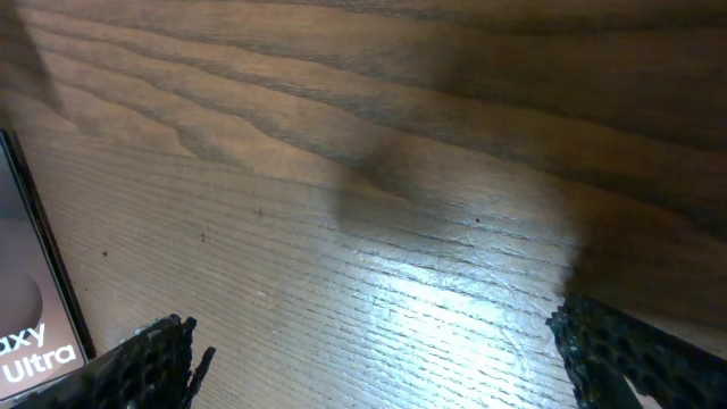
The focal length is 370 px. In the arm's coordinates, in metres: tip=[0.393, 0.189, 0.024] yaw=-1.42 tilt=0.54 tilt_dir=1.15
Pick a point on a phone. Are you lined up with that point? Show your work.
Phone: at (47, 345)
Going straight down, the gripper lands at: (405, 292)
Offset right in the picture ≈ -0.228 m
Offset up in the picture ≈ -0.074 m
Picture right, in the arm's axes = (cos(yaw), sin(yaw)) = (cos(-1.42), sin(-1.42)) = (0.150, -0.989)
Picture up, in the arm's axes = (-sin(yaw), cos(yaw)) = (0.989, 0.150)
Move = offset right · picture right + offset up · picture up = -0.228 · (0.150, -0.989) + (-0.074) · (0.989, 0.150) = (-0.107, 0.214) m
Target = tip + move = (0.393, 0.189) + (-0.107, 0.214) = (0.286, 0.403) m
Length of the move = √((-0.107)² + 0.214²) = 0.239 m
Lined up (within 0.02 m)? 0.239 ≥ 0.02, so no
